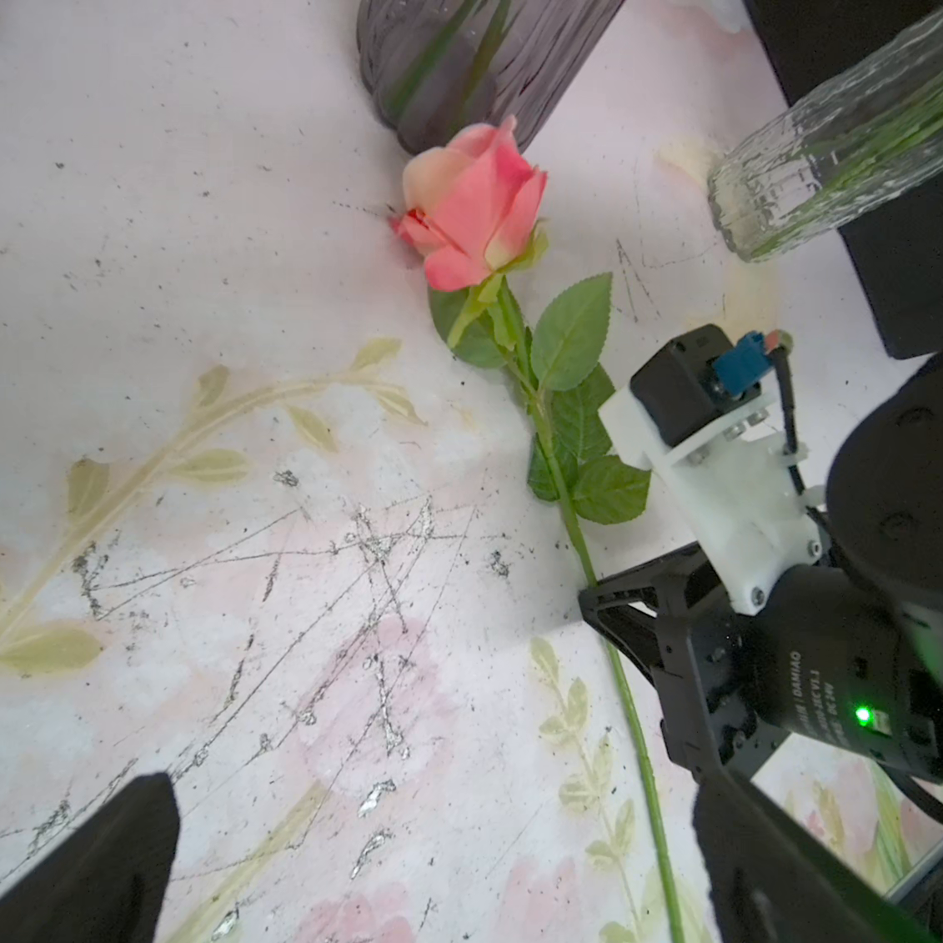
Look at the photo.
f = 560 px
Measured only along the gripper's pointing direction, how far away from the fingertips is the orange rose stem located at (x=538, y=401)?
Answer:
The orange rose stem located at (x=538, y=401) is 21.2 centimeters ahead.
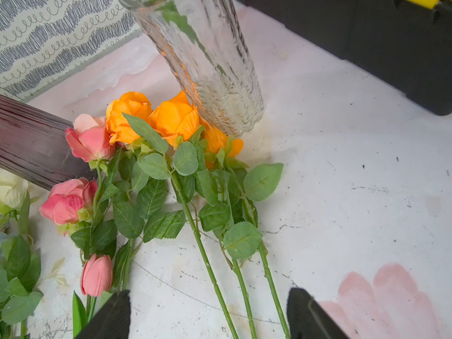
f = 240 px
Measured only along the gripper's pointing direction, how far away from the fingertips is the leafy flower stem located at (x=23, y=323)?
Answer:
The leafy flower stem located at (x=23, y=323) is 15.4 centimeters ahead.
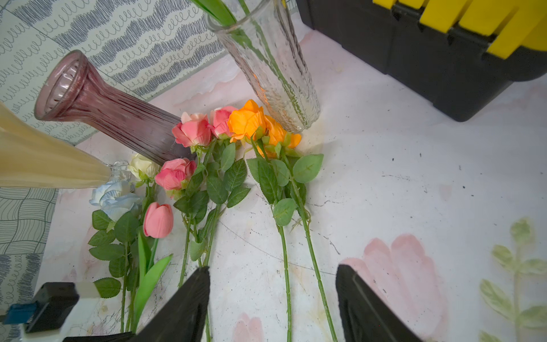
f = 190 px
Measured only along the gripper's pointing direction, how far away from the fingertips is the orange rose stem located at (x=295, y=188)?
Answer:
The orange rose stem located at (x=295, y=188) is 16.1 centimeters ahead.
